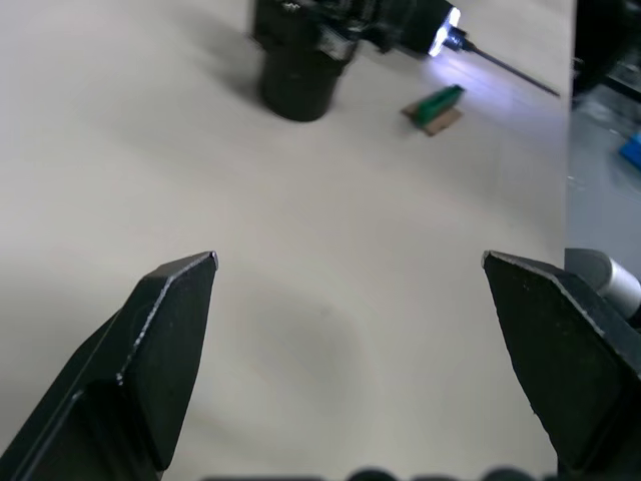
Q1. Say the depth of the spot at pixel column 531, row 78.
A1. 32.7 cm

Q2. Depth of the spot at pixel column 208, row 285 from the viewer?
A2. 9.4 cm

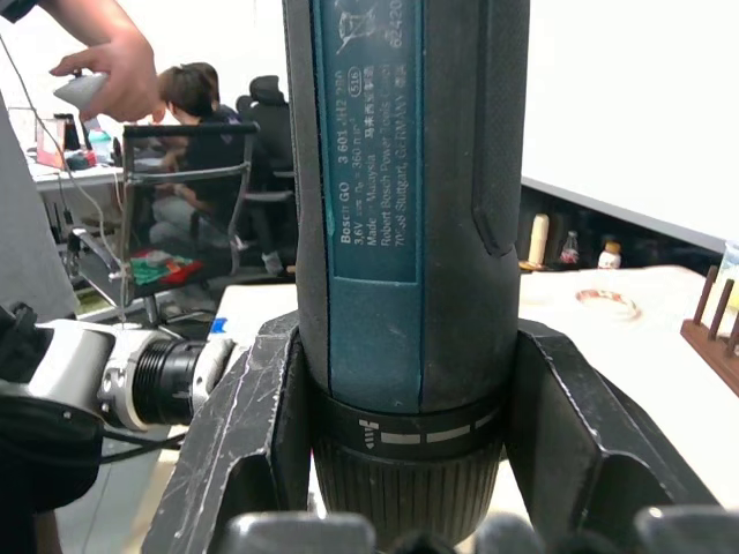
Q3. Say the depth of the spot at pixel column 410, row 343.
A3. 6.6 cm

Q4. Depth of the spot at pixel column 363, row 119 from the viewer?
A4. 6.0 cm

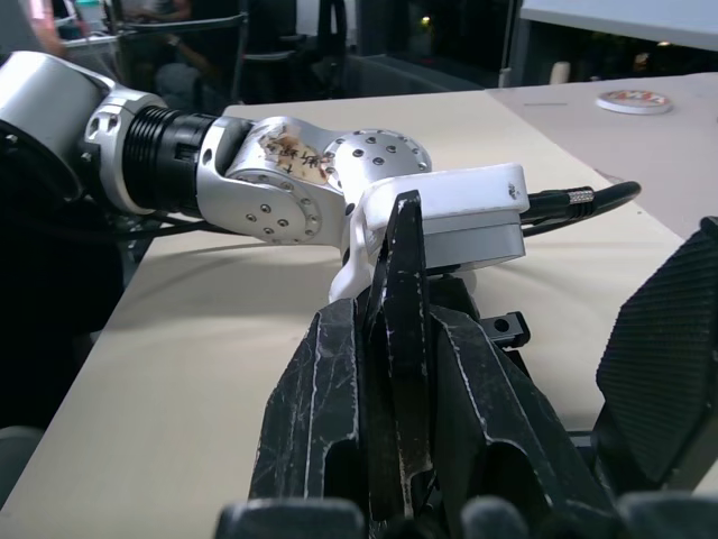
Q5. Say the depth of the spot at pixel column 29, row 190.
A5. 21.9 cm

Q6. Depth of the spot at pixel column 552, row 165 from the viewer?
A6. 42.2 cm

